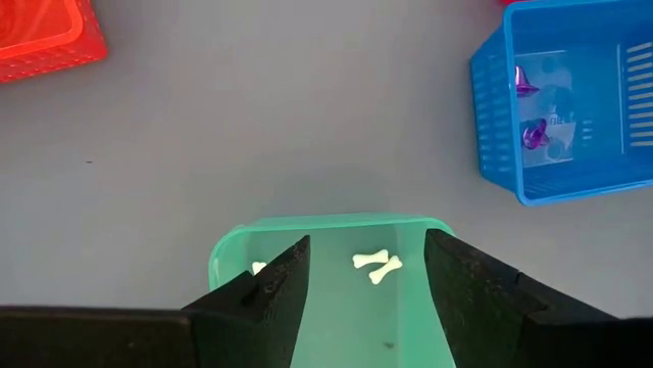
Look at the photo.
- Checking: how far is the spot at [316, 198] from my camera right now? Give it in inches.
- 9.0 in
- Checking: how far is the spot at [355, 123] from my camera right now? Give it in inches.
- 9.0 in
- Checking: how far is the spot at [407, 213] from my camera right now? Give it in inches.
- 9.5 in
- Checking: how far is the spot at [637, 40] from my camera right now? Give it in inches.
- 9.4 in
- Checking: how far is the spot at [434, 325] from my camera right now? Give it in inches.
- 9.4 in
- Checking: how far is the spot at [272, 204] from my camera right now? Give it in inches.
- 8.8 in
